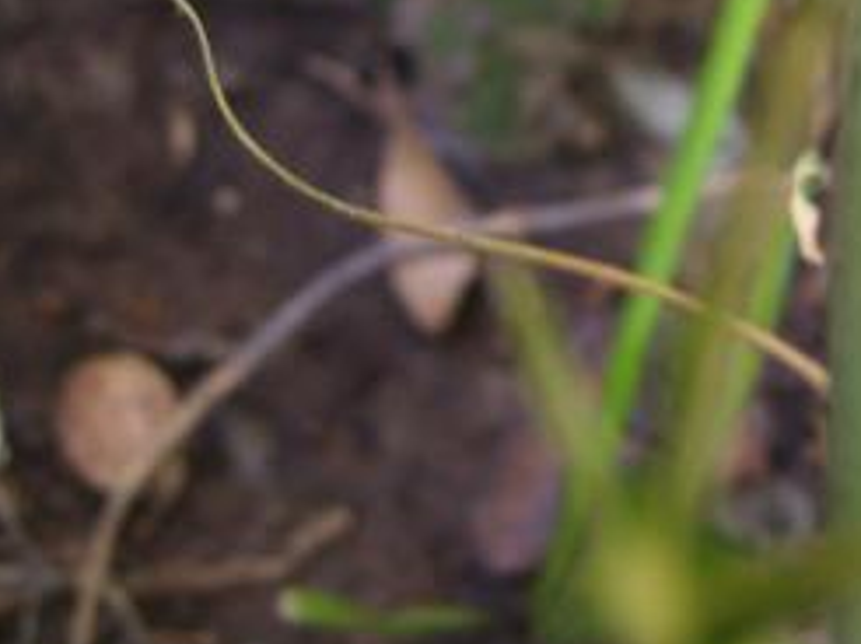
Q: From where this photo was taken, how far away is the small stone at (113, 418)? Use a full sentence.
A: The distance from the camera to the small stone at (113, 418) is 10.4 inches.
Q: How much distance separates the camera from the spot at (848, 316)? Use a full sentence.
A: The spot at (848, 316) is at a depth of 5.2 inches.
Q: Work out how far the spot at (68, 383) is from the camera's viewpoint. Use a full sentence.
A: By my estimate, the spot at (68, 383) is 10.5 inches from the camera.
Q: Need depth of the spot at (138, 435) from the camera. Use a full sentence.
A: The spot at (138, 435) sits 10.3 inches from the camera.
